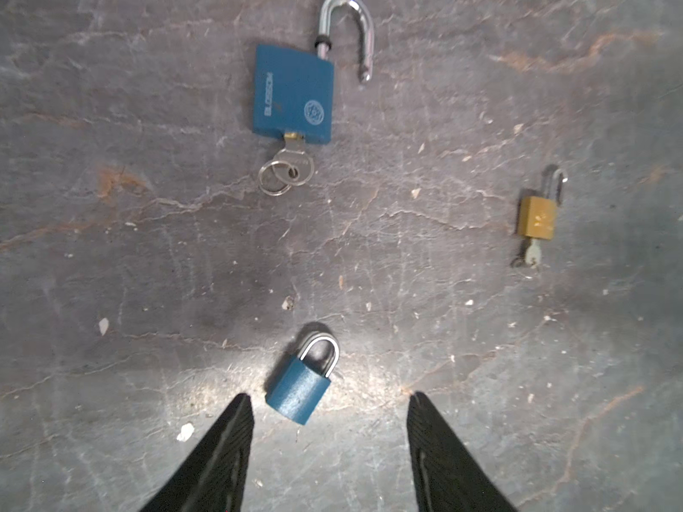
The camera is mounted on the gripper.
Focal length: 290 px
> Looking at this photo, would you say the small blue padlock at (298,389) is nearer to the camera than the spot at pixel (352,381)? Yes or no?
Yes
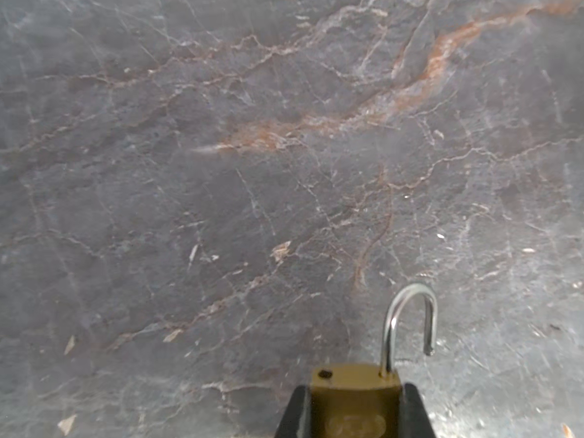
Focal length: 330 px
> Looking at this photo, would you say the spot at pixel (143,186) is nearer to the camera than the spot at pixel (281,426)? Yes or no?
No
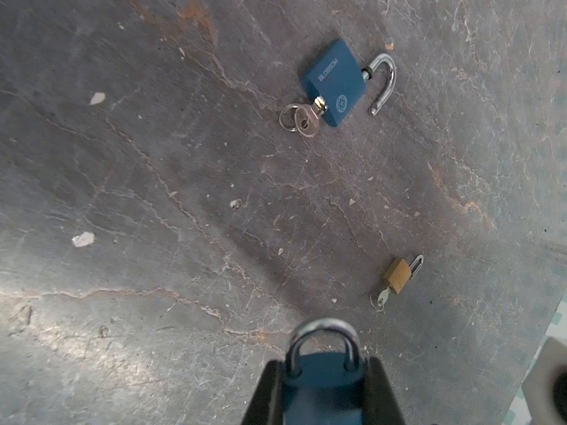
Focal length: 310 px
> Looking at this photo, would you say the blue padlock at (322,396) is nearer to the camera than the spot at pixel (78,45)? Yes or no?
Yes
